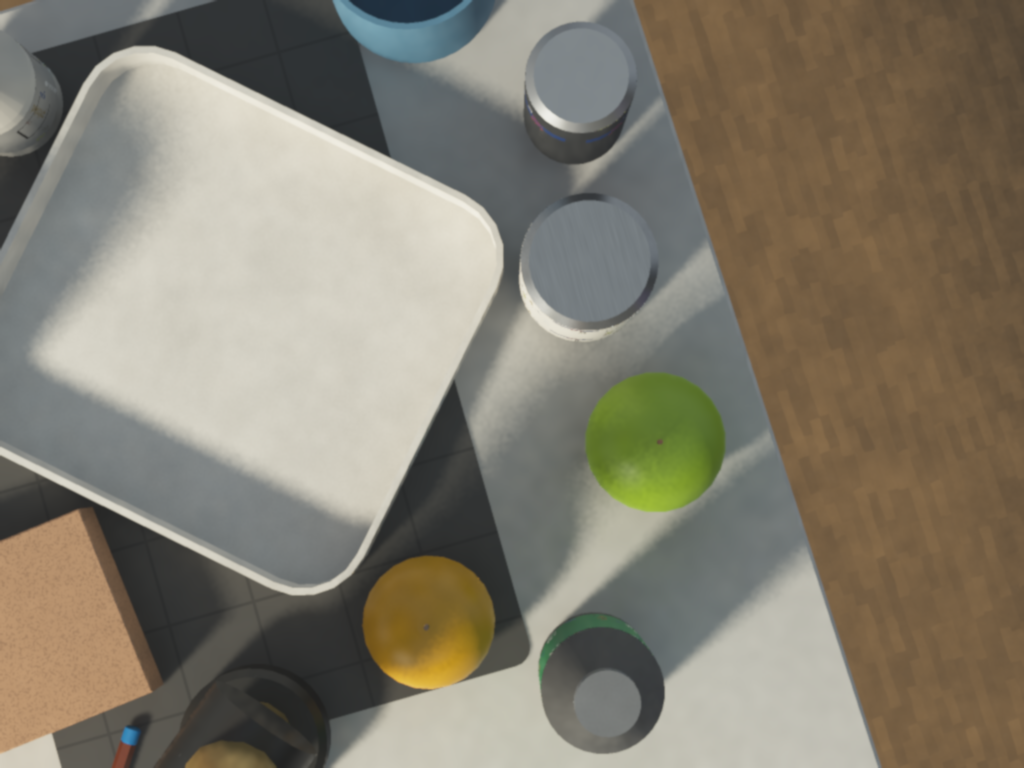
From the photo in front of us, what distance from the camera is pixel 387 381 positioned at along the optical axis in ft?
4.118

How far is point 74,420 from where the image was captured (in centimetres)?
125.5

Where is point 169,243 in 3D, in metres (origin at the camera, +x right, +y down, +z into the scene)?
(-0.180, -0.074, 1.257)

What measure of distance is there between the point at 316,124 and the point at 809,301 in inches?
39.07

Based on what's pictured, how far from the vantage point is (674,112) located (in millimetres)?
2150

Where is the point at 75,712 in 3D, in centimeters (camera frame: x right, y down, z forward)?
(-22.1, 16.6, 121.4)

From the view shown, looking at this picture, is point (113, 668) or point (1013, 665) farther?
point (1013, 665)

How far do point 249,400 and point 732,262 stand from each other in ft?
3.147

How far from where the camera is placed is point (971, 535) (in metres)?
2.139

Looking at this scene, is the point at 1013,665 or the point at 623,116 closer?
the point at 623,116

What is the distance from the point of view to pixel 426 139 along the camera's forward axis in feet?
4.144

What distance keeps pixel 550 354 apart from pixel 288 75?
0.202 meters

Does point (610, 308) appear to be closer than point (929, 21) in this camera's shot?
Yes

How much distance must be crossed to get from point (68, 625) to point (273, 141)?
0.894 feet

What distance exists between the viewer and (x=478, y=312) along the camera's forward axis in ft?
4.009

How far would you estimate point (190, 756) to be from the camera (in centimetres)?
108.7

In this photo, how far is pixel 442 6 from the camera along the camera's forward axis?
1.260m
